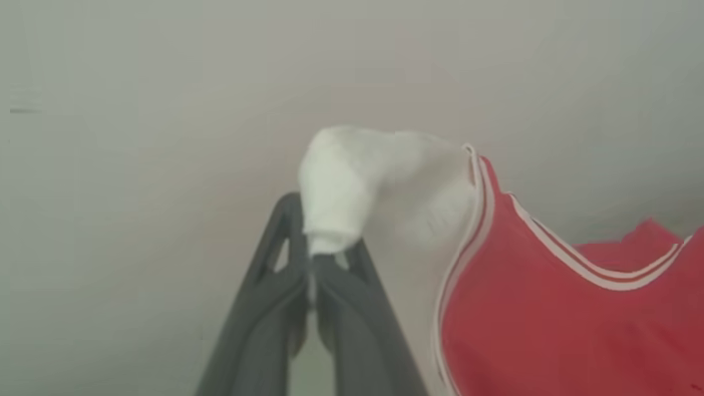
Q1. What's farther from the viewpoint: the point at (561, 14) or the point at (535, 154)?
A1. point at (535, 154)

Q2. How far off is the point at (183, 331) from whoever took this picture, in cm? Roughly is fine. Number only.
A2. 43

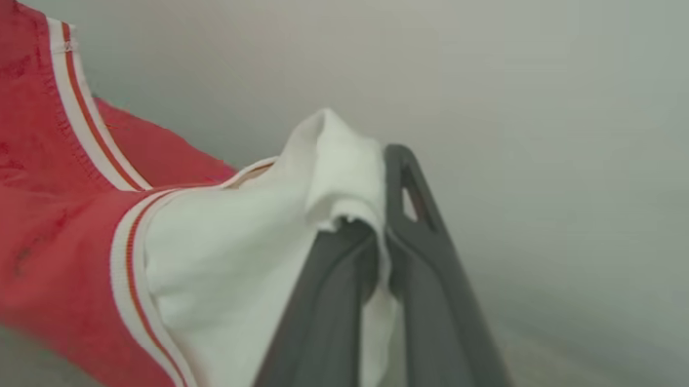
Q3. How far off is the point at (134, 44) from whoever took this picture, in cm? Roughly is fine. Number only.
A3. 46

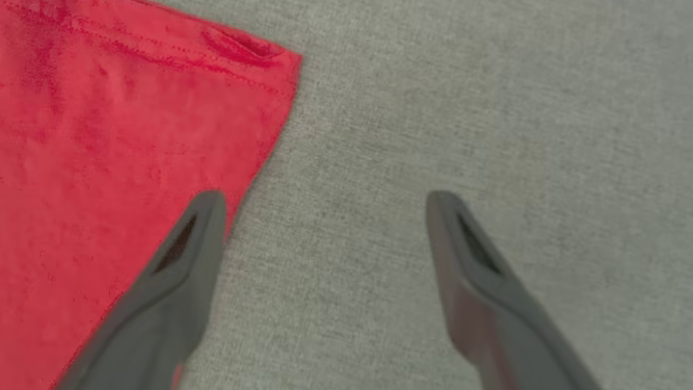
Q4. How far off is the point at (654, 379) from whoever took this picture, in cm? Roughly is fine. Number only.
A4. 22

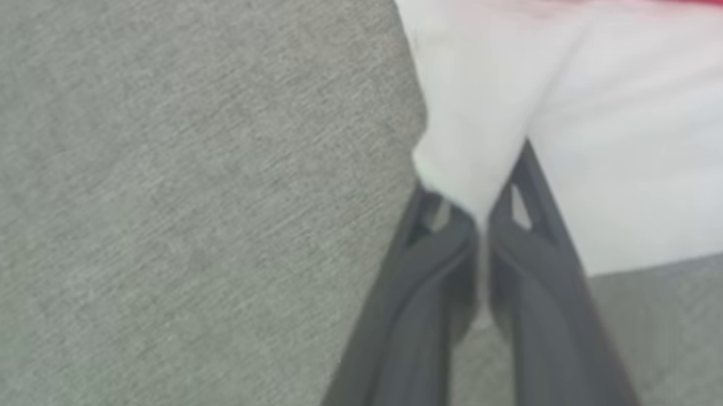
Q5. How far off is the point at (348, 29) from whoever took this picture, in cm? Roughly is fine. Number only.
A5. 20

